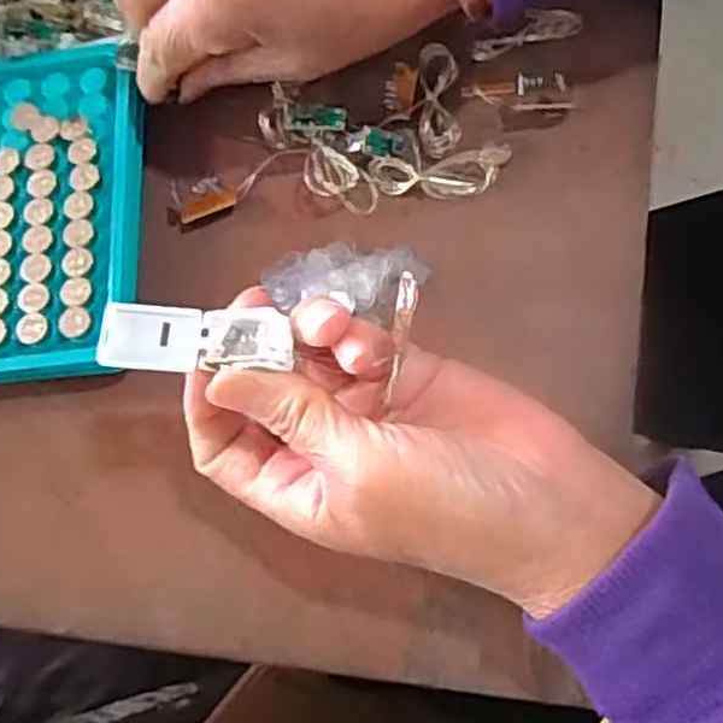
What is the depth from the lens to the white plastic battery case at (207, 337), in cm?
24.4
